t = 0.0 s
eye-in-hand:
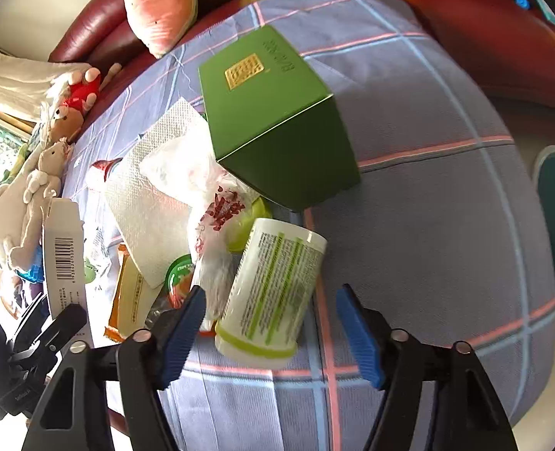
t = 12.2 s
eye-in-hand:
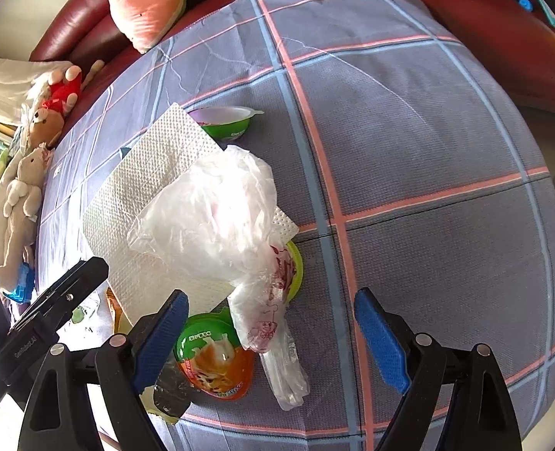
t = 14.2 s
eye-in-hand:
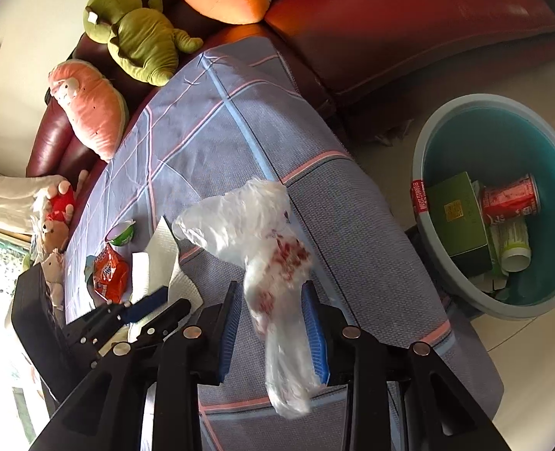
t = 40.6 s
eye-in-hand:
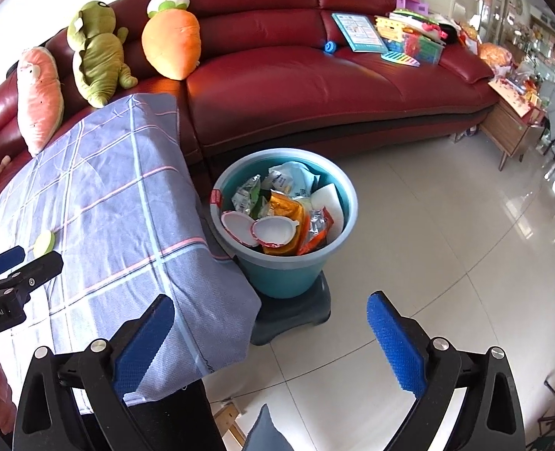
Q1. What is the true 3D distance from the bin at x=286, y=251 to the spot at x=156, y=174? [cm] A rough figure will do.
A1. Roughly 23cm

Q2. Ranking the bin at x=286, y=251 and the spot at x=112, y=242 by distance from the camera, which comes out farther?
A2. The bin at x=286, y=251

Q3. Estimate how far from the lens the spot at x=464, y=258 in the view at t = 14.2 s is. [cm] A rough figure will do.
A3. Roughly 19cm

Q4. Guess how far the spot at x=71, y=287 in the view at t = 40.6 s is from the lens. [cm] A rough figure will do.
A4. Roughly 22cm

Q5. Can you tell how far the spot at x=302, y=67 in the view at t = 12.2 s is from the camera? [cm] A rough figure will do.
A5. Roughly 19cm

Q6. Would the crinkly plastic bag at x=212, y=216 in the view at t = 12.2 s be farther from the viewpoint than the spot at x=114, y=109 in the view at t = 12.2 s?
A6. No

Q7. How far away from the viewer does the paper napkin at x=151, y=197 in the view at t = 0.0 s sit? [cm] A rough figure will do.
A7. Roughly 20cm

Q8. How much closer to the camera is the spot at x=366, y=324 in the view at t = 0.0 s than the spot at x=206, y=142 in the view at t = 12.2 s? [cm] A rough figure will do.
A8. 7cm

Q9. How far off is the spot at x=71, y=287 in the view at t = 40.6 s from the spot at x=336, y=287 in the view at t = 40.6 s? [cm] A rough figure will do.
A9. Roughly 70cm

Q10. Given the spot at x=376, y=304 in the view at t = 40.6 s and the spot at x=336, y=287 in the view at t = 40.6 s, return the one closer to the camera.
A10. The spot at x=376, y=304 in the view at t = 40.6 s

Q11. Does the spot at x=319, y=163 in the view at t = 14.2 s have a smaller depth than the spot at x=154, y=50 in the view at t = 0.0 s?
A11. Yes

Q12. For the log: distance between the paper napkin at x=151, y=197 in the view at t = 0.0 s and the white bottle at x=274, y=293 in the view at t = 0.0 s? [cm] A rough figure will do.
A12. Roughly 15cm

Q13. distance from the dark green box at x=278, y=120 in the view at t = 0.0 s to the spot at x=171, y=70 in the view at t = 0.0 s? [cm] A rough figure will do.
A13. Roughly 41cm

